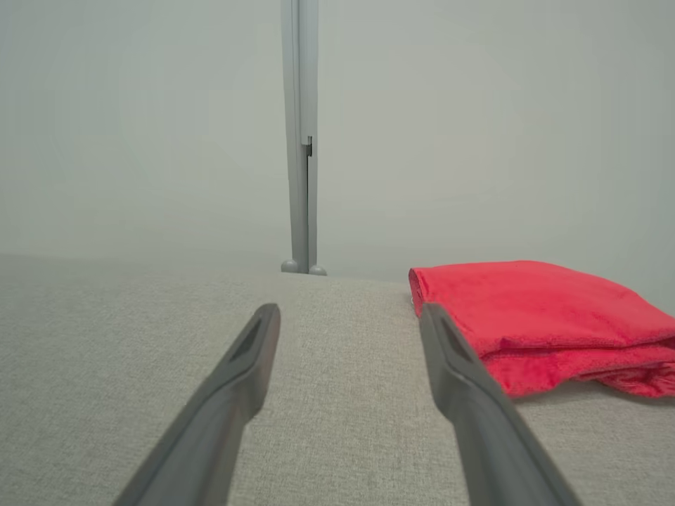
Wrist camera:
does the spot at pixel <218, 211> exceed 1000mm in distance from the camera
No.
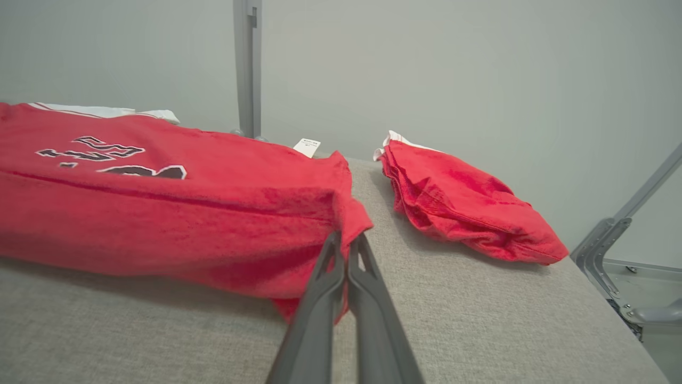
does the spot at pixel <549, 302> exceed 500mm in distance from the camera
No.
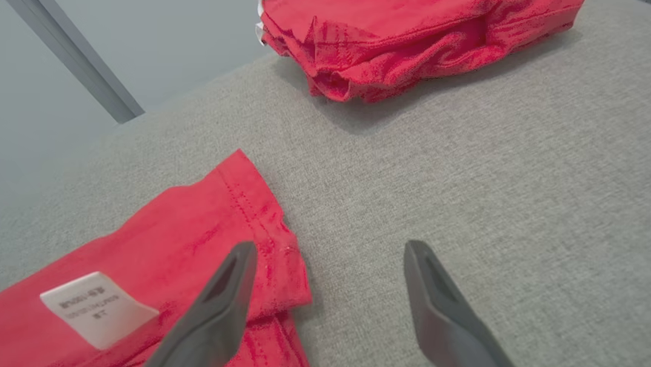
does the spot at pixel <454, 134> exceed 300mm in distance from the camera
No.
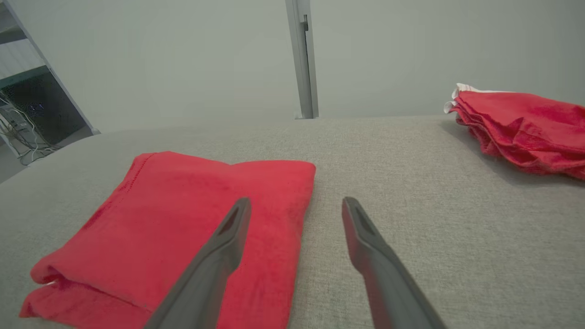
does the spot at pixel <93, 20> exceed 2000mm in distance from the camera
No.
